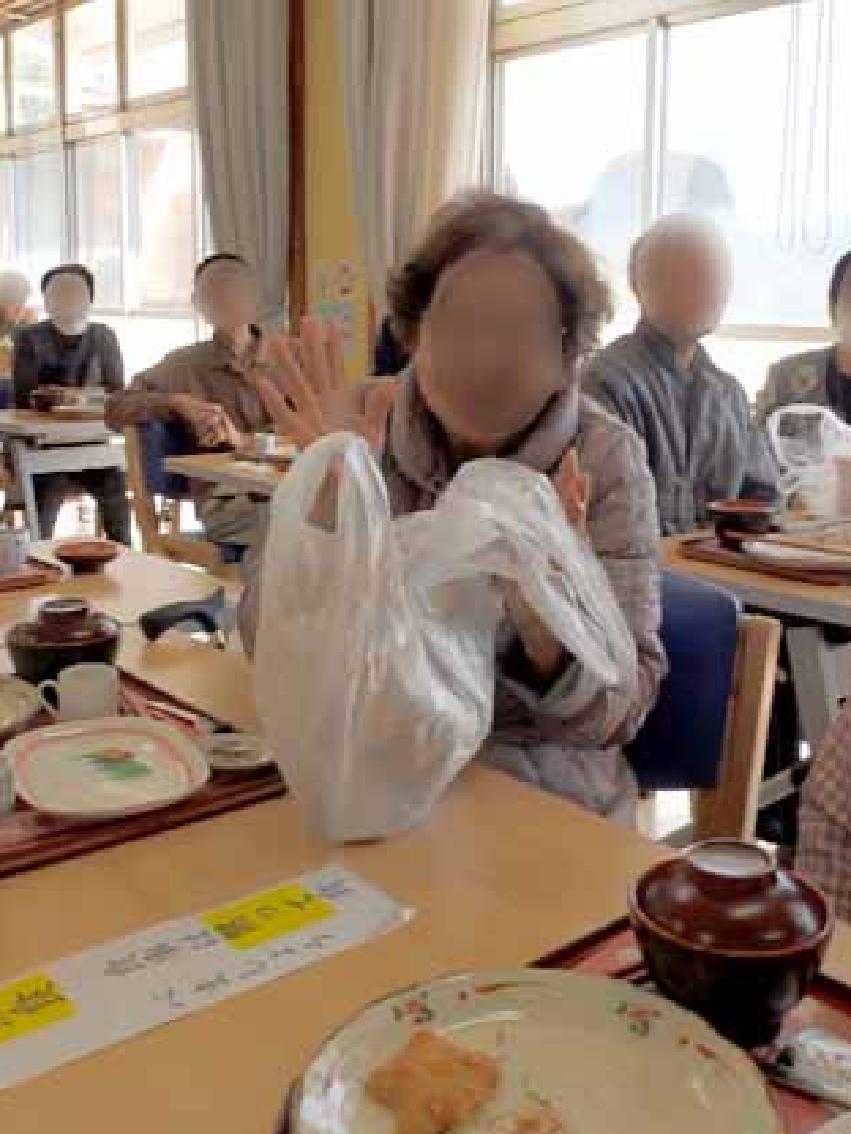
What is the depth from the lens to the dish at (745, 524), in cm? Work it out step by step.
Opposite edges: (708, 521), (776, 511)
Physical size across the line of sight ≈ 11.7 cm
Size in the image = √((776 - 708)² + (521 - 511)²) = 69 px
Focal length ≈ 1130 px
Distance from the camera = focal length · physical size / size in the image = 1130 · 11.7 / 69 = 191.6 cm
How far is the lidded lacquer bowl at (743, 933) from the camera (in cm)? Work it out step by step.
Opposite edges: (641, 875), (808, 990)
Physical size across the line of sight ≈ 11.2 cm
Size in the image = √((808 - 641)² + (990 - 875)²) = 203 px
Distance from the camera = focal length · physical size / size in the image = 1130 · 11.2 / 203 = 62.3 cm
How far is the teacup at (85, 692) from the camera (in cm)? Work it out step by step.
Opposite edges: (40, 692), (121, 692)
Physical size across the line of sight ≈ 8.3 cm
Size in the image = 121 - 40 = 81 px
Distance from the camera = focal length · physical size / size in the image = 1130 · 8.3 / 81 = 115.8 cm
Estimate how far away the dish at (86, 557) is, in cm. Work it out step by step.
Opposite edges: (52, 553), (120, 551)
Physical size across the line of sight ≈ 11.0 cm
Size in the image = √((120 - 52)² + (553 - 551)²) = 68 px
Distance from the camera = focal length · physical size / size in the image = 1130 · 11.0 / 68 = 182.8 cm
